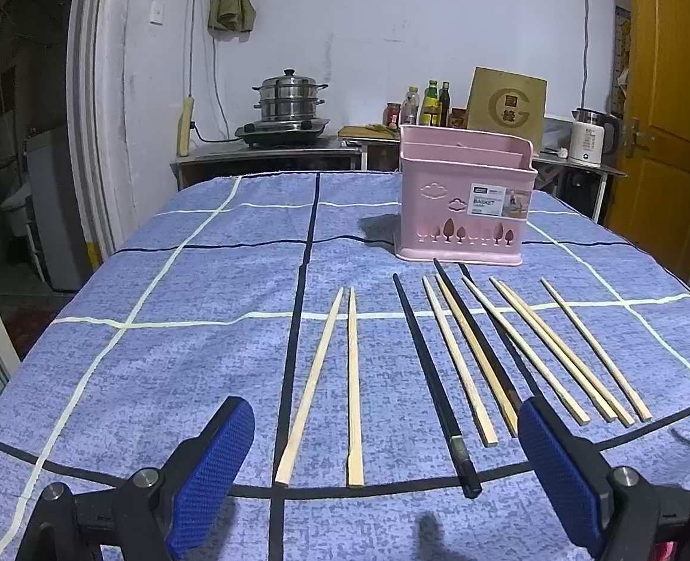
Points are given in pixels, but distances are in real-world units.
Between point (374, 156) and point (184, 181), the distance is 0.8m.
Point (254, 530) and point (671, 355) are 0.3m apart.
In terms of distance to the camera, between point (529, 294) and point (374, 156) the larger belongs to point (374, 156).
